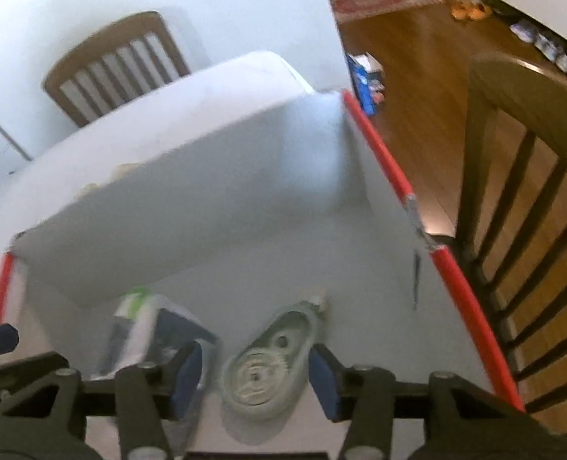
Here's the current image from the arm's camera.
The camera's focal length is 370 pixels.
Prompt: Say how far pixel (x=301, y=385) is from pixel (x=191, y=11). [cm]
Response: 118

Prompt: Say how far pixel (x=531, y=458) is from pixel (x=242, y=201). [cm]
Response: 23

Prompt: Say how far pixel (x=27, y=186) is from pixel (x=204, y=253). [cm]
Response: 45

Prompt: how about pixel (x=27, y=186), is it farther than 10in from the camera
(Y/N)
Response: Y

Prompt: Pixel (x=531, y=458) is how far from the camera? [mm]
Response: 46

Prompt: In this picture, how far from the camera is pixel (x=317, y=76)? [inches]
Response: 52

